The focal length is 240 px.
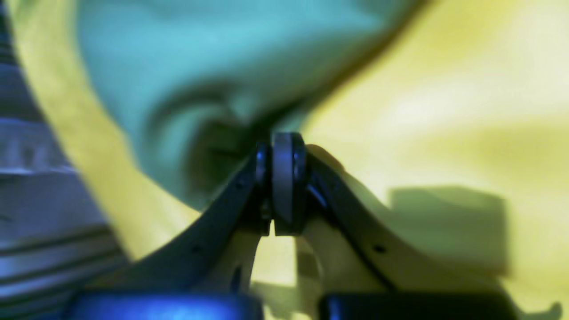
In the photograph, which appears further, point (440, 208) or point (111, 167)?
point (111, 167)

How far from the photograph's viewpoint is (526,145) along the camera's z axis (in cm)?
10.1

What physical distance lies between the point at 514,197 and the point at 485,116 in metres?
0.04

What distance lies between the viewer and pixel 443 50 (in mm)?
115

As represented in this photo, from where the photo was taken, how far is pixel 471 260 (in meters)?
0.11

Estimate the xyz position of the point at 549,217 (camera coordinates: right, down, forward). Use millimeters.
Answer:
(107, 23, 97)

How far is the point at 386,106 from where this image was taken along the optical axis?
0.12 m

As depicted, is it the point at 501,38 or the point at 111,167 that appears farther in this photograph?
the point at 111,167

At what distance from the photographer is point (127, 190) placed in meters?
0.21

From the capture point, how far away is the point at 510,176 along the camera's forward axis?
10.3 centimetres

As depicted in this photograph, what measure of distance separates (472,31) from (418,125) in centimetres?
4.8

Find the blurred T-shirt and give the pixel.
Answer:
(200, 67)

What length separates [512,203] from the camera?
102 millimetres

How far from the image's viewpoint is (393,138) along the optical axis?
123 mm

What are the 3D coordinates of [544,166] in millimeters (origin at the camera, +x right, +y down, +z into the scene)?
(106, 3, 98)

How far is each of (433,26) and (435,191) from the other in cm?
8.0

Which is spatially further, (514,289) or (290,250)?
(290,250)

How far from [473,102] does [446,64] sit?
2.2 cm
